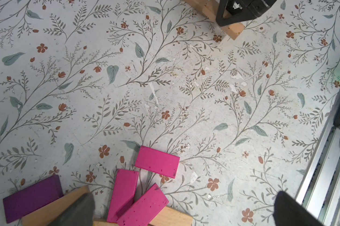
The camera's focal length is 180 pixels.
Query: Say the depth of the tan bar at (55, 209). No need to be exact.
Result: 23 centimeters
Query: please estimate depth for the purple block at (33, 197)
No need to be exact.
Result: 23 centimeters
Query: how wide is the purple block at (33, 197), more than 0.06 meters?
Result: no
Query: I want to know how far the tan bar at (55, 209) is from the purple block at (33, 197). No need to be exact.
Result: 3 centimeters
